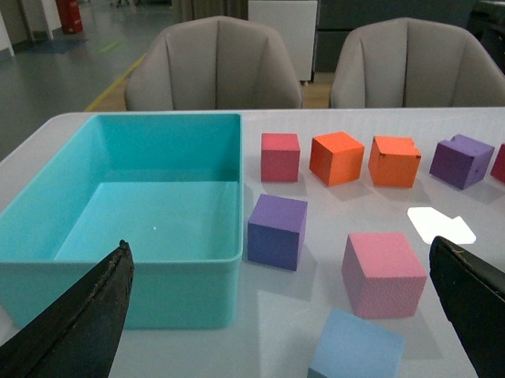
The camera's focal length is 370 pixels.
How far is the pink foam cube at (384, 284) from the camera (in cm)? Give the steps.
True size: about 8.4 cm
Edge pixels: (384, 233), (384, 318)
Size in the image = 318 - 233 = 85 px
Depth = focal length * true size / size in the image = 370 * 8.4 / 85 = 36.6 cm
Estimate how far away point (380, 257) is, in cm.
35.4
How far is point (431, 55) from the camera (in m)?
0.997
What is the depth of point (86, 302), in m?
0.075
